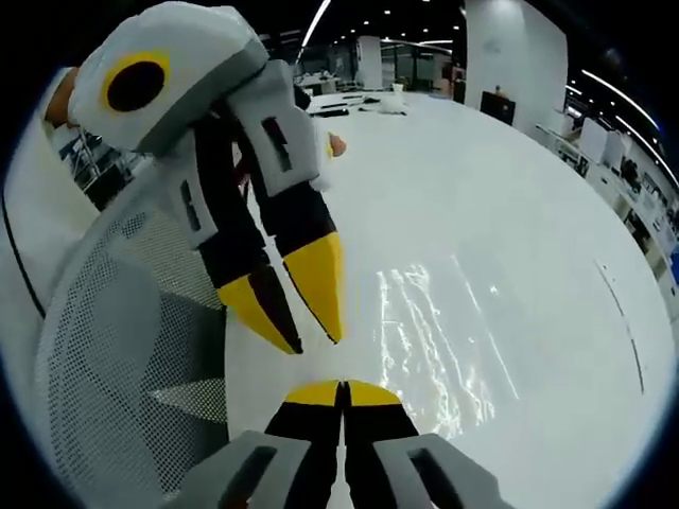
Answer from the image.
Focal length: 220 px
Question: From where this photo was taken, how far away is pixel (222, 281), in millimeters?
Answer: 92 millimeters

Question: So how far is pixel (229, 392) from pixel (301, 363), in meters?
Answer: 0.073 meters

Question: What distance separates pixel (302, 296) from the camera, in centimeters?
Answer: 8.9 centimeters

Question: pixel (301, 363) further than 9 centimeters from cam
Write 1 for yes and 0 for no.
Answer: 1

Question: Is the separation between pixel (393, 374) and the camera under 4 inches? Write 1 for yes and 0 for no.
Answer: 0

